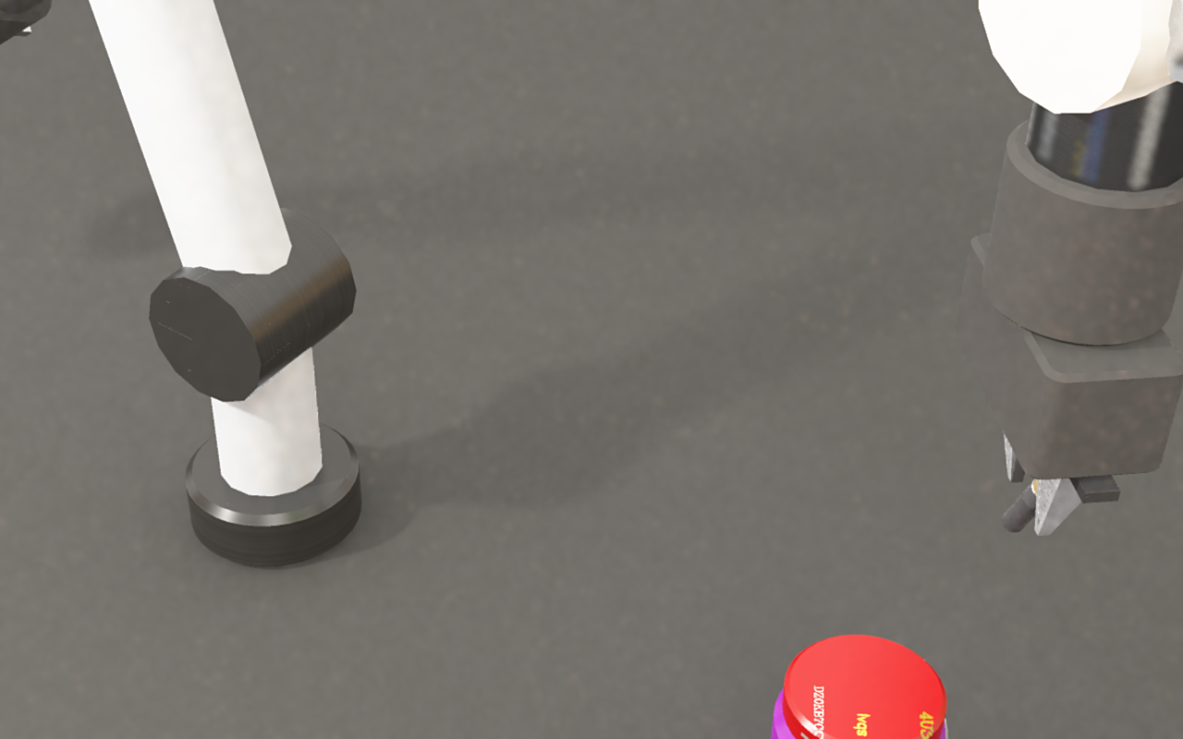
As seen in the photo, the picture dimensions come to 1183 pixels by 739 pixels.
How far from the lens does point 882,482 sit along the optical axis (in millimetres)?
993

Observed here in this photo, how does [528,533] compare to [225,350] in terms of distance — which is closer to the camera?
[225,350]

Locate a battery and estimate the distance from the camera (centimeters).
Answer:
(1021, 510), 77.6 centimeters

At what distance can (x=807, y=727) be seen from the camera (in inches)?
27.92

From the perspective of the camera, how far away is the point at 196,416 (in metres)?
1.030

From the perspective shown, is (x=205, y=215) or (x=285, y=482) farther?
(x=285, y=482)

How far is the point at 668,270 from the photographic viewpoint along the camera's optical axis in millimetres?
1164

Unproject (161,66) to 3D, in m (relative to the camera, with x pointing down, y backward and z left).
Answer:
(-0.135, -0.798, 0.191)

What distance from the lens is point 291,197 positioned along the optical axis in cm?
123.0

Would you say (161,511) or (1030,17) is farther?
(161,511)

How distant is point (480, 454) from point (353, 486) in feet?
0.310

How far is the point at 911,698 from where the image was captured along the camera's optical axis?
0.720 m

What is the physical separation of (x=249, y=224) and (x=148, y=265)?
13.45 inches

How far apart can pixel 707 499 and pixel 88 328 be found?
15.83 inches

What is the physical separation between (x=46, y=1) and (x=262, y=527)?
29.0cm

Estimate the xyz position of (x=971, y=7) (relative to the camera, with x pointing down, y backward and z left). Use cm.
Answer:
(-30.3, -150.0, -31.8)

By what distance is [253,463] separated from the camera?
0.908 metres

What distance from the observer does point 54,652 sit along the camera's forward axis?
2.873ft
